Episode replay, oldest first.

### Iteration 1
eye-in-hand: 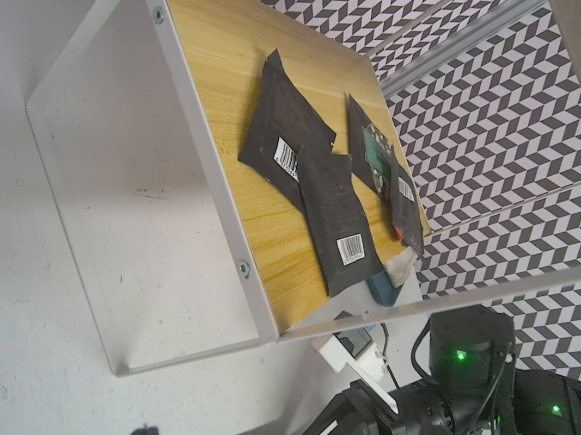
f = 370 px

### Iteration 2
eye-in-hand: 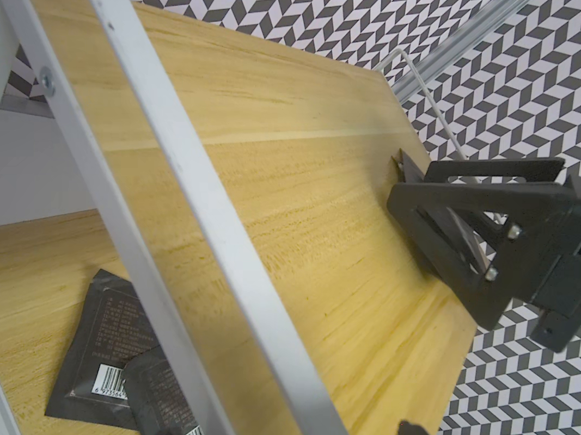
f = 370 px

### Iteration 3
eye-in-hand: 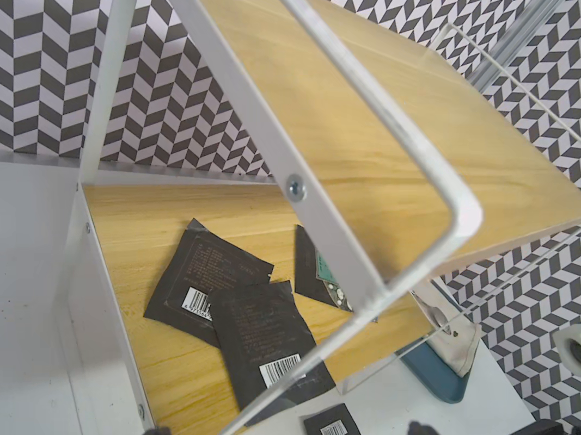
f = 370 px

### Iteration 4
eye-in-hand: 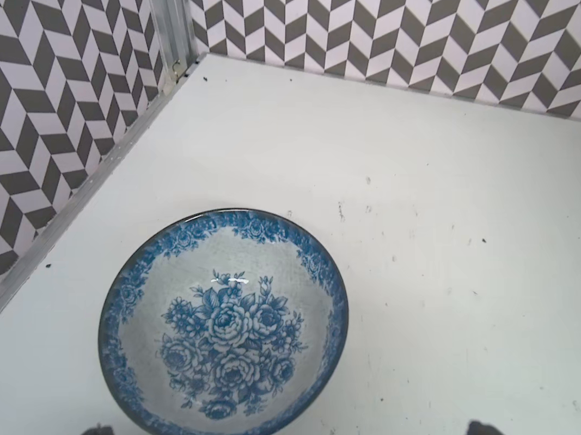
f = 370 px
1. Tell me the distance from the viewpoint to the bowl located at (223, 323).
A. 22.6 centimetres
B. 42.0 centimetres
A. 22.6 centimetres
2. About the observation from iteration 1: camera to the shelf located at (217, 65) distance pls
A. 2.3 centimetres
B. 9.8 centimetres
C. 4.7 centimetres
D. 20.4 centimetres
D. 20.4 centimetres
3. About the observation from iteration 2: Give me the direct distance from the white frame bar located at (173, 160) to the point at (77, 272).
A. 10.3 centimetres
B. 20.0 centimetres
B. 20.0 centimetres
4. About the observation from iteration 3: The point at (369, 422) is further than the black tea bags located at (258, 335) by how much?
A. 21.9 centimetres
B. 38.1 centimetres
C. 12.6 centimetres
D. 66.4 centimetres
A. 21.9 centimetres
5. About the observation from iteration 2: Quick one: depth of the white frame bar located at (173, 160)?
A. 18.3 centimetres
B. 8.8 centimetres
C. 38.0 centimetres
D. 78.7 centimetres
B. 8.8 centimetres
